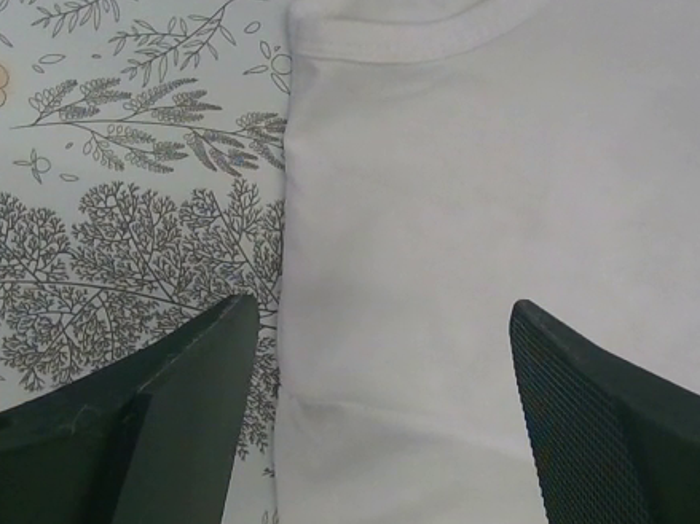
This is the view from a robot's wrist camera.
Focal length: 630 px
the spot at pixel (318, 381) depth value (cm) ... 24.4
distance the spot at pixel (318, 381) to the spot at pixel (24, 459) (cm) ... 18.8
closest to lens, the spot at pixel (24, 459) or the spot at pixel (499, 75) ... spot at pixel (24, 459)
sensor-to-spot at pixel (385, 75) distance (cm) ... 23.7
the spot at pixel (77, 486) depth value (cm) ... 6.9
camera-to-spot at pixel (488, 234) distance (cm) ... 24.2
